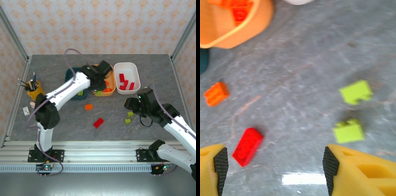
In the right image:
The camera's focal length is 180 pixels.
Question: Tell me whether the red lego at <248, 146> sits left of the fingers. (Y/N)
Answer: Y

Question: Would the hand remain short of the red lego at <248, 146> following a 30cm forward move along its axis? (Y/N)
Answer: N

